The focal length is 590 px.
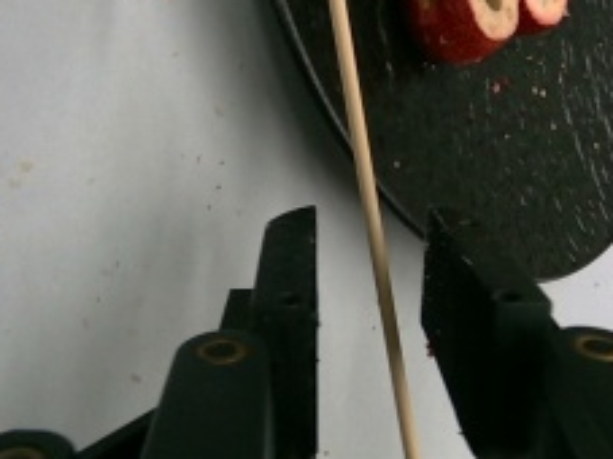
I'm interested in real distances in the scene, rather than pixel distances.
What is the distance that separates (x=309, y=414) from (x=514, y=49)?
15.1 cm

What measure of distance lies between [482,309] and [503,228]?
94mm

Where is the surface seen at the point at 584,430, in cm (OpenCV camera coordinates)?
(2.8, 2.0, 5.8)

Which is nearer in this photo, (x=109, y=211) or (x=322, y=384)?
(x=109, y=211)

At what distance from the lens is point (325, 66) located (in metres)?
0.12

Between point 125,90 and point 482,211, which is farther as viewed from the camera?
point 482,211

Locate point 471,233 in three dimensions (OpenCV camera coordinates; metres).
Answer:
(0.026, 0.001, 0.091)

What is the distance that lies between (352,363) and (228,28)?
88mm

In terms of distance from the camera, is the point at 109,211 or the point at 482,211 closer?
the point at 109,211

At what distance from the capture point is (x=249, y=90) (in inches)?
5.26

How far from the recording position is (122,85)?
0.12 m

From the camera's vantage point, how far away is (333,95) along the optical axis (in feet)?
0.39

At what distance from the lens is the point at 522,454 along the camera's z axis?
0.08 metres

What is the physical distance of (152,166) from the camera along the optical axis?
119mm

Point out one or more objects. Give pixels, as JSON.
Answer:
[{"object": "skewer", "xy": [344, 60]}]

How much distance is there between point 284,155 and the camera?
14.0 cm

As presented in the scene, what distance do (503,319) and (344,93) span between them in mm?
59

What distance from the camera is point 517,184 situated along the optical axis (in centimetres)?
17.5
